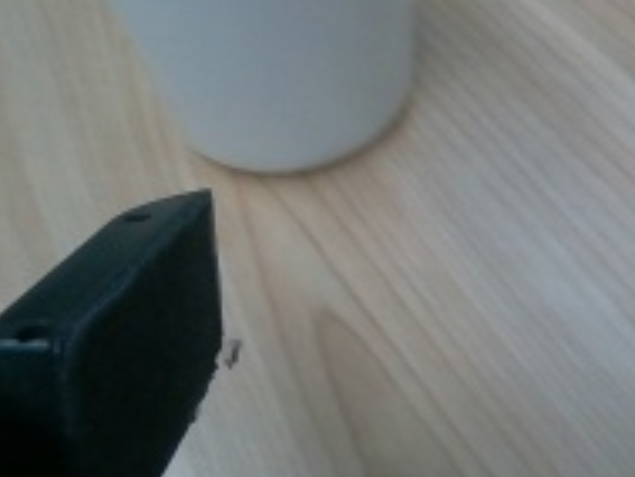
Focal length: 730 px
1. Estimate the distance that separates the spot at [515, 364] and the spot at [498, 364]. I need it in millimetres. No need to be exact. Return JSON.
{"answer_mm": 3}
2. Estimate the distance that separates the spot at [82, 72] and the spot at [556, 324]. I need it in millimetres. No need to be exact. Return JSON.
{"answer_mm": 149}
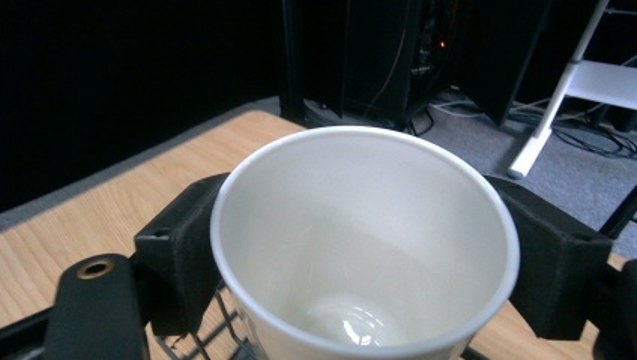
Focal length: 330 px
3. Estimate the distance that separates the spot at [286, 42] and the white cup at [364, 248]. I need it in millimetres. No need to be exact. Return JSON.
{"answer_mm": 1318}
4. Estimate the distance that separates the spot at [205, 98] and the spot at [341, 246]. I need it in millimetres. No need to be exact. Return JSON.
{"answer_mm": 1252}
